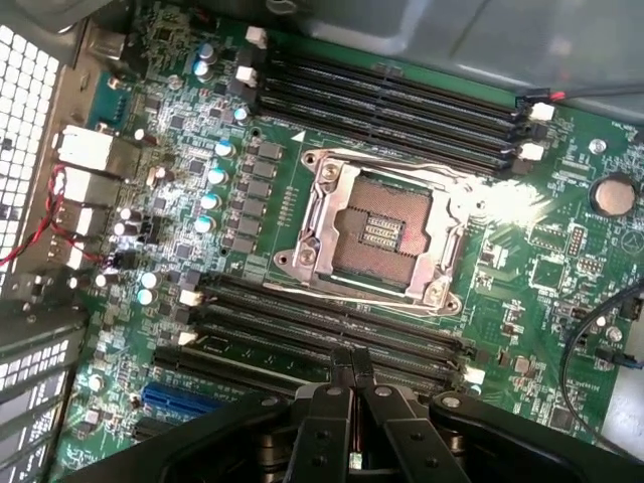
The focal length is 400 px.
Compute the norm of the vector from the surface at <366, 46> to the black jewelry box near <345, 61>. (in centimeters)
Not found
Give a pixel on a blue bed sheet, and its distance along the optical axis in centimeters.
Not in frame
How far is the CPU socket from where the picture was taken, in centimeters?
21.0
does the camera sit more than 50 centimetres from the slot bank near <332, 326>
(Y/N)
N
